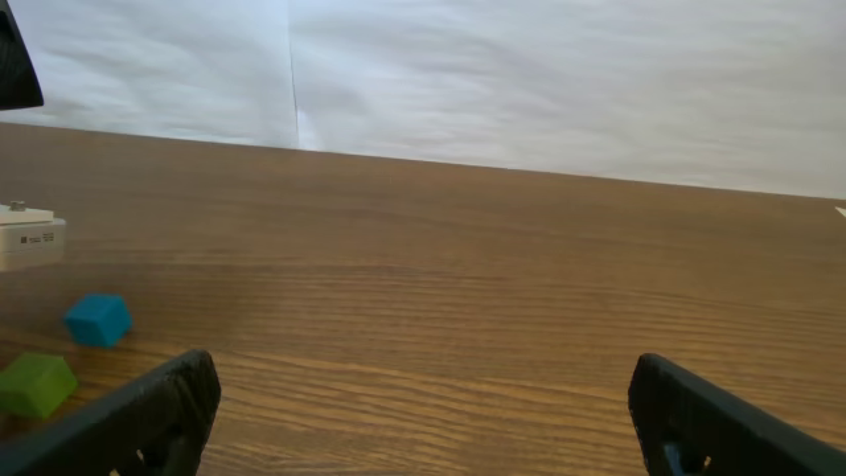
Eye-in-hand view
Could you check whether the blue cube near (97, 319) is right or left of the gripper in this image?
left

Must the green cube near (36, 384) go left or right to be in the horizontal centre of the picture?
right

